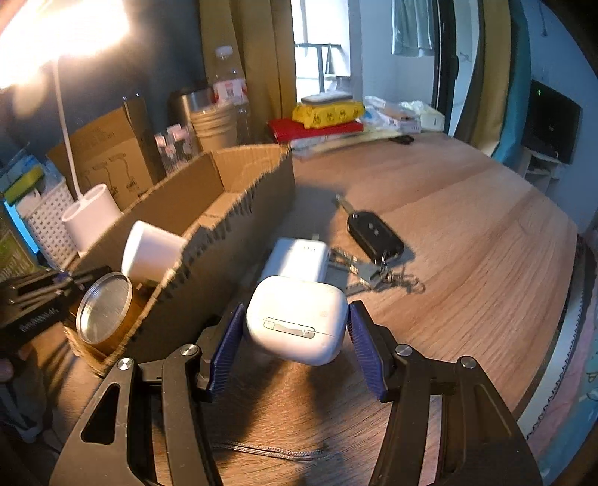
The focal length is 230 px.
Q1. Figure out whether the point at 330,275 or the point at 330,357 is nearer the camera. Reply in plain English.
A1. the point at 330,357

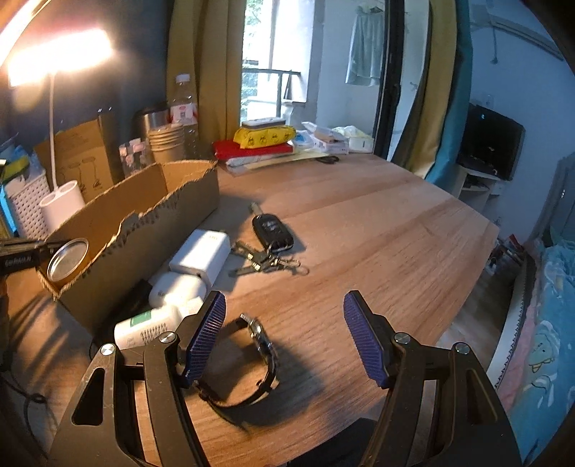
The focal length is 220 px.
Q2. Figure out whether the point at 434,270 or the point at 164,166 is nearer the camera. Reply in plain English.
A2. the point at 434,270

